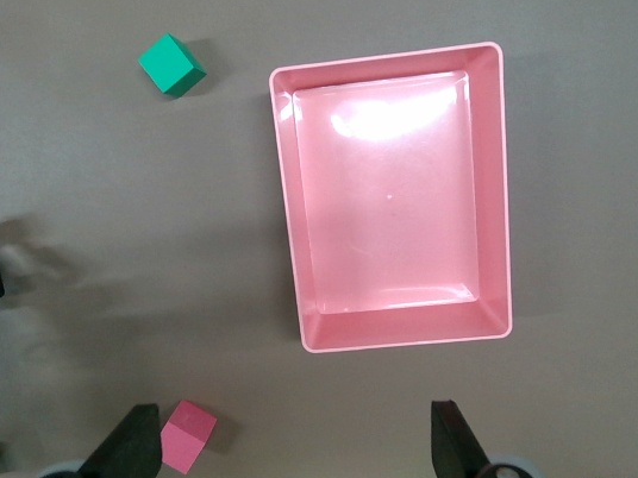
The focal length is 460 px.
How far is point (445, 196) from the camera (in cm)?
59.3
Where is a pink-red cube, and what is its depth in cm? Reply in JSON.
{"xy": [185, 435], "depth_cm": 62.0}
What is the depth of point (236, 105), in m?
0.586
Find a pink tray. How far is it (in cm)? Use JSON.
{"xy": [391, 140], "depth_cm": 58.3}
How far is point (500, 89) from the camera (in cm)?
47.3
